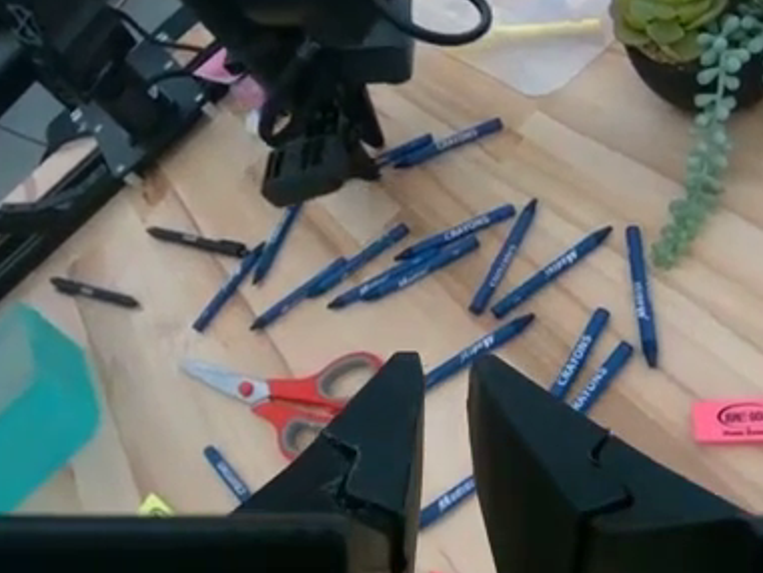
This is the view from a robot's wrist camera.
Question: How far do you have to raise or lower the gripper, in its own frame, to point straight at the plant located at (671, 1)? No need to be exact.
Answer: The TCP, moving up or down in the end effector's frame to center on the plant located at (671, 1), needs to go 7 cm up.

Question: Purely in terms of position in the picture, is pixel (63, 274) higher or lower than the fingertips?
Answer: Pixel (63, 274) is higher in the picture.

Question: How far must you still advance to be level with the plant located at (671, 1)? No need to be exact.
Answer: The gripper's remaining advance to be level with the plant located at (671, 1) is 29 cm.

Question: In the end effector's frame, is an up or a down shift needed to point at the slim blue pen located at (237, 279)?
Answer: To aim directly at the slim blue pen located at (237, 279), the end effector must shift, in its own frame, down.

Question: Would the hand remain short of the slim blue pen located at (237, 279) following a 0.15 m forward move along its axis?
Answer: Yes.

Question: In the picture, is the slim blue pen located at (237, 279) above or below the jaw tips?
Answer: The slim blue pen located at (237, 279) appears above the jaw tips in the picture.

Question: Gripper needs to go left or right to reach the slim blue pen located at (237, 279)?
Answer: Horizontally, the slim blue pen located at (237, 279) is offset from the gripper to the left.

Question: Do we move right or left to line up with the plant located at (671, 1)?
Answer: Aligning the TCP with the plant located at (671, 1) requires a shift to the right.

